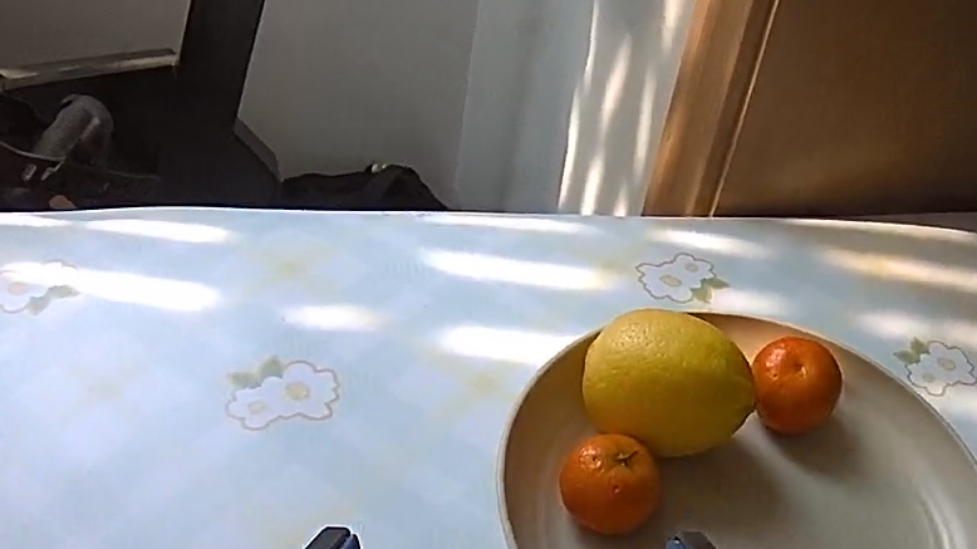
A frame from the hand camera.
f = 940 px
### Imagine wiping the image blank with a sideways stroke beginning at the left border. Does the lemon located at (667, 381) vanish ahead of the centre point?
No

### Which side edge of the frame is the lemon closest to: right or left?
Right

